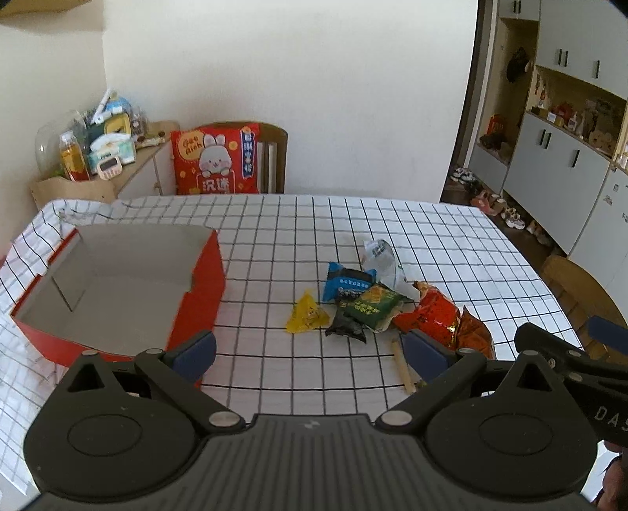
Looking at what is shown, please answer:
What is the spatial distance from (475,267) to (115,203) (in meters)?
0.84

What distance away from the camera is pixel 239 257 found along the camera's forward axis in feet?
1.64

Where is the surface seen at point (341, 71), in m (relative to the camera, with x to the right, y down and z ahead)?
(0.117, -0.752, 0.981)

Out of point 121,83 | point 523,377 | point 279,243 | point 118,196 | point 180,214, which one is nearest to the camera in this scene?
point 523,377

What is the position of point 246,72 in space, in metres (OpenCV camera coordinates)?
(-0.255, -0.739, 0.953)

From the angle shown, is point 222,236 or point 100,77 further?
point 100,77

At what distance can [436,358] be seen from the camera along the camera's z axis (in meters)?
0.10

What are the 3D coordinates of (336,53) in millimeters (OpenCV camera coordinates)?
(95, -809, 929)

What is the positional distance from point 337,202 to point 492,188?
7.927ft

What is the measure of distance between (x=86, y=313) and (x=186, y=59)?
1.02 metres

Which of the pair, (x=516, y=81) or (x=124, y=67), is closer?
(x=124, y=67)

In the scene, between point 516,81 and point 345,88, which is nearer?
point 345,88

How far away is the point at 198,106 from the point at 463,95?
45.34 inches

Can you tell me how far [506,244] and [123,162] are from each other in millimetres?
1079

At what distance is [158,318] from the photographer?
0.39m

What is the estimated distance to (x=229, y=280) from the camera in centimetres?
45.7

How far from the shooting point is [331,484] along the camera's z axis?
0.135 ft

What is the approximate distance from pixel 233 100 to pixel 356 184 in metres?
0.66

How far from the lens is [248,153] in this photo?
106.6 cm

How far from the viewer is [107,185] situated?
0.61 meters

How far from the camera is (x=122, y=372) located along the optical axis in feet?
0.25

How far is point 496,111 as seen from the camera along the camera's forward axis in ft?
7.38

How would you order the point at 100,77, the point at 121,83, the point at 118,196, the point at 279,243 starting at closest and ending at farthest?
the point at 279,243, the point at 118,196, the point at 100,77, the point at 121,83
